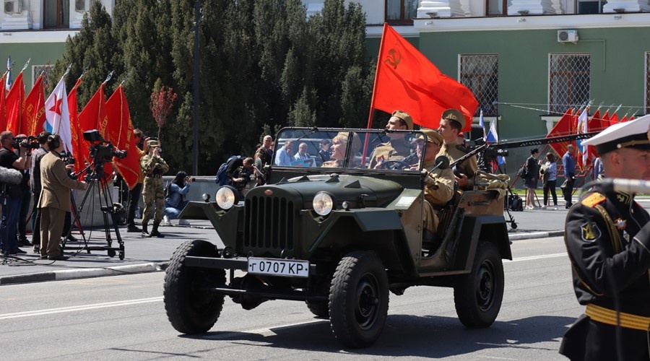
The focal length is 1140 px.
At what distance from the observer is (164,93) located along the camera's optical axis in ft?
115

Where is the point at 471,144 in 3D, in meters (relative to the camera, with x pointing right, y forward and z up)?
(2.44, 18.94, 0.60)

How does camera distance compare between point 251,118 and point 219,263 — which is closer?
point 219,263

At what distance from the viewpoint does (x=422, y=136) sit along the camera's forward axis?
10.6 metres

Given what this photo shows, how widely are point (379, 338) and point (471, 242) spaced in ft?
4.30

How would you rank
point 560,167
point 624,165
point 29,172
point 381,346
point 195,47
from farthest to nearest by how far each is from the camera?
1. point 560,167
2. point 195,47
3. point 29,172
4. point 381,346
5. point 624,165

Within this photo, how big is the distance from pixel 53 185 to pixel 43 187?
18cm

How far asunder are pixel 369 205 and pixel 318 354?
55.8 inches

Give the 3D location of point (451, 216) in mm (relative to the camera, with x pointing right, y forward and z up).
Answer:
(1163, 10547, -337)

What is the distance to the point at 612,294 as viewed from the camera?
4.58m

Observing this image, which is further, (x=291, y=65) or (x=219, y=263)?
(x=291, y=65)

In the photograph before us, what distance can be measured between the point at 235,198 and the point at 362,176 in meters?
1.30

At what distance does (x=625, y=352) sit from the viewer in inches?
184

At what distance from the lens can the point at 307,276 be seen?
909 cm

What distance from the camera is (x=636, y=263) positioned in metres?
4.49

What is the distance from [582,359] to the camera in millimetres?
4809

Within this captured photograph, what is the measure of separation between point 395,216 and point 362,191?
42 centimetres

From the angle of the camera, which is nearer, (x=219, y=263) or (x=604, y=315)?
(x=604, y=315)

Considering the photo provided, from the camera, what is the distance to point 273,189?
30.8 ft

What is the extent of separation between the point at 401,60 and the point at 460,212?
586 cm

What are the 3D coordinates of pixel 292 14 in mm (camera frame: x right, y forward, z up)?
(-1130, 39312, 5701)

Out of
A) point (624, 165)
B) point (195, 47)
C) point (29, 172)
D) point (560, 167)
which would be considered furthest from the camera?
point (560, 167)

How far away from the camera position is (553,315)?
11539 mm
